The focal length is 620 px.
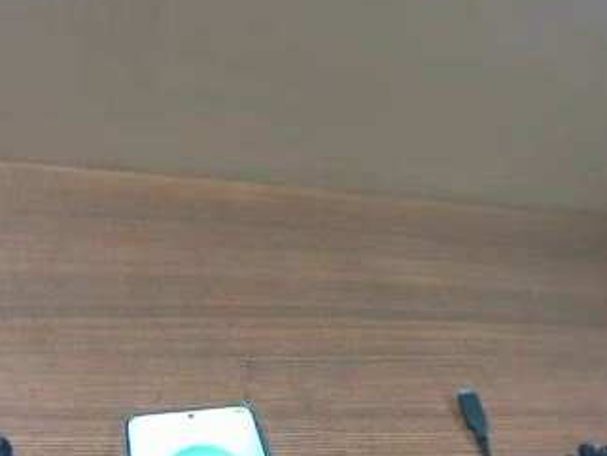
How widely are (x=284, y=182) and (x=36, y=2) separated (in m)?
0.277

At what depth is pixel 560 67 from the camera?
0.638 metres

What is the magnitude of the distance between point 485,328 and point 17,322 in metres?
0.328

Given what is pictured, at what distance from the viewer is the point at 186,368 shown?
1.204ft

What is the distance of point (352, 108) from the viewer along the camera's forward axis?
24.39 inches

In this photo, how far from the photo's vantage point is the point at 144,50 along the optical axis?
1.827ft

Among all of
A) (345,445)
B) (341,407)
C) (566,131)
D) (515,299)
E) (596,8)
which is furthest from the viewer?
(566,131)

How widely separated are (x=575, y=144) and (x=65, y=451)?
609 mm

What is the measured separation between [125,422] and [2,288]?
14.8cm

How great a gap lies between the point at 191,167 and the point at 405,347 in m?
0.302

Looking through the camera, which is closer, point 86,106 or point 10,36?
point 10,36

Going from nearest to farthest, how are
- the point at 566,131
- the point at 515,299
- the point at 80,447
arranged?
the point at 80,447
the point at 515,299
the point at 566,131

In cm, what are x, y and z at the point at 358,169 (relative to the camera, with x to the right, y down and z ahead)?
(5.8, -6.1, 65.3)

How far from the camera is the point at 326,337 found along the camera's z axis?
0.419 metres

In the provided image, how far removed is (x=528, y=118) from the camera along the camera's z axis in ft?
2.166

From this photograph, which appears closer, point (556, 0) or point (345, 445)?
point (345, 445)

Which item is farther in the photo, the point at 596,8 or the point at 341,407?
the point at 596,8

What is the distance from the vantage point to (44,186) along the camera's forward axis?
54.4 centimetres

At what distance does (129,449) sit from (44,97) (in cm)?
37.3

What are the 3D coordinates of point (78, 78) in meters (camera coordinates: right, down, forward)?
(-0.203, -0.134, 0.558)

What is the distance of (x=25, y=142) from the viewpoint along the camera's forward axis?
57.6 cm

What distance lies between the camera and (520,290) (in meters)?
0.529

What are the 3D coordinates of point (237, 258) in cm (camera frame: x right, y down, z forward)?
(-5.3, 2.5, 49.2)
